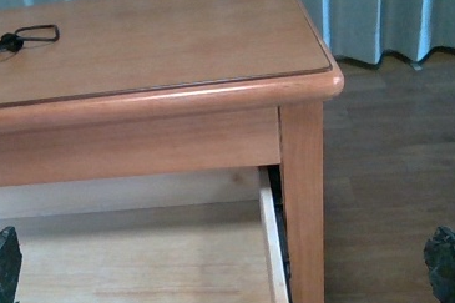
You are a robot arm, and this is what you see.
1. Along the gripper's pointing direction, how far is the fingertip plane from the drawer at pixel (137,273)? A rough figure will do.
293 mm
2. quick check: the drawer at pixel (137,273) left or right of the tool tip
left
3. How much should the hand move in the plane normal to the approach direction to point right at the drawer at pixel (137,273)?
left 47 mm, down 318 mm
